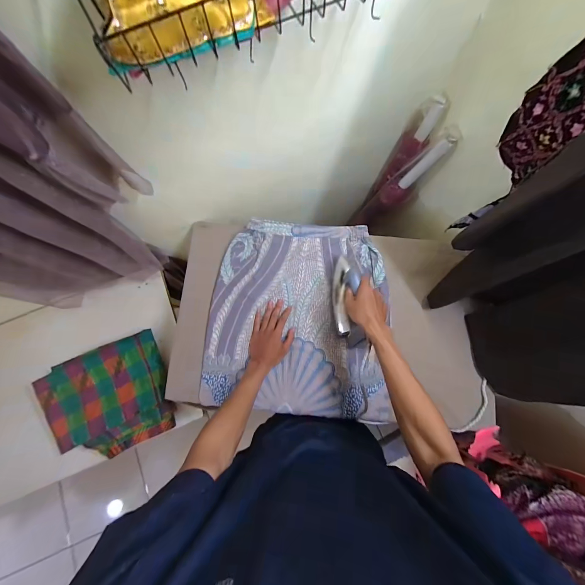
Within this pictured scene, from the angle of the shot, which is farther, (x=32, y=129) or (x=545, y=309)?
(x=545, y=309)

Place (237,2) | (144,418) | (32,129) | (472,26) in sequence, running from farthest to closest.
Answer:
(144,418), (472,26), (32,129), (237,2)

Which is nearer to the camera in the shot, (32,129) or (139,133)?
(32,129)

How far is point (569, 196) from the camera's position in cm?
35.6

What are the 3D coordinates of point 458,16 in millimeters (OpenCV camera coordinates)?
(334, -555, 532)

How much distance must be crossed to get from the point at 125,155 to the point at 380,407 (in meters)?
0.72

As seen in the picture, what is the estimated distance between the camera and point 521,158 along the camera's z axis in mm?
477

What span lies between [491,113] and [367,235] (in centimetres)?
36.3

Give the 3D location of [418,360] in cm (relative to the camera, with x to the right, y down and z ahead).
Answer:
(34.3, 18.5, 72.2)

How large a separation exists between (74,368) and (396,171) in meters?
1.08

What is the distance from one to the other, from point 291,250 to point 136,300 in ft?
1.79

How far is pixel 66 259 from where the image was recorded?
661 millimetres

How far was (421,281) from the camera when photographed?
721 mm

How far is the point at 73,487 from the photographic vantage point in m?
1.38

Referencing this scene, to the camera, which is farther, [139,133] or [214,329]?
[214,329]

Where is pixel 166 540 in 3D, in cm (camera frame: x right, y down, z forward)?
(-11.9, 23.5, 25.0)

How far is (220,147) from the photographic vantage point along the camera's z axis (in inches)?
23.86

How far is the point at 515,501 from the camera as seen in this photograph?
1.762 feet

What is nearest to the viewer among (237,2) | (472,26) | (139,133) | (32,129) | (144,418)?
(237,2)

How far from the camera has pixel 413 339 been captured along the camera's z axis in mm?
734

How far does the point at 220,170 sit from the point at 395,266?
533mm

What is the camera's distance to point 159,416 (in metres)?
0.70

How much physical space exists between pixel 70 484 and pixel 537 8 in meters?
2.35
